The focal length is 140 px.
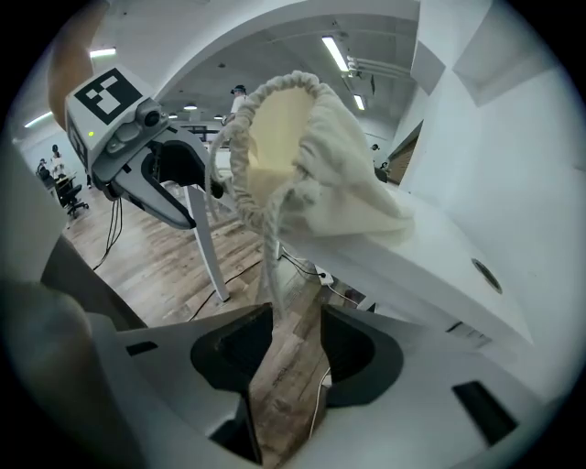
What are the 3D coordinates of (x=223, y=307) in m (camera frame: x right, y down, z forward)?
(-0.474, 0.483, 0.813)

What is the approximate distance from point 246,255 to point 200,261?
0.42 m

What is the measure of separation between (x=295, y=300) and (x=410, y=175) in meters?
1.08

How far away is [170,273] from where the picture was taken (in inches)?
35.15

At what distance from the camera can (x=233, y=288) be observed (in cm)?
94.5

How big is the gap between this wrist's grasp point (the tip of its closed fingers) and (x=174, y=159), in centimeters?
22.1

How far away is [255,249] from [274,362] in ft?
3.09

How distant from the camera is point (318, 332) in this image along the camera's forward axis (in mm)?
802

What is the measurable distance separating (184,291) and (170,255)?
46.0 centimetres

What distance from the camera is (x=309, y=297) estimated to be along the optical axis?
1011 millimetres

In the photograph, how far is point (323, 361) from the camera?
0.66 meters

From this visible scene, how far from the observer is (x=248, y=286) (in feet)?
3.23

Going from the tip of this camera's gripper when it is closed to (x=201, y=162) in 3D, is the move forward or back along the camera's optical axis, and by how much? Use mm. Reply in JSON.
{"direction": "forward", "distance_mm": 45}

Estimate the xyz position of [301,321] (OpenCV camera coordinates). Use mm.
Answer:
(50, 585, 848)

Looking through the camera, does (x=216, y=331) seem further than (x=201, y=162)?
No

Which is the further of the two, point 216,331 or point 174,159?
point 174,159

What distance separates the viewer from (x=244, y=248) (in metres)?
1.30

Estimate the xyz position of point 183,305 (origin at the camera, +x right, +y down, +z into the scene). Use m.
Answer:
(-0.761, 0.481, 0.741)

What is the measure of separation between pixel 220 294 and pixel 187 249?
0.68 m

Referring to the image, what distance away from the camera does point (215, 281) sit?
72.5cm

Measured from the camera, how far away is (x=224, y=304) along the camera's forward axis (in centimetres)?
82.9

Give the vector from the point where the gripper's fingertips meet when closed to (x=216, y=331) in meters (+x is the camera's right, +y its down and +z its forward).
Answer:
(-0.031, -0.007, -0.053)

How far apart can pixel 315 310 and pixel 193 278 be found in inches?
37.95
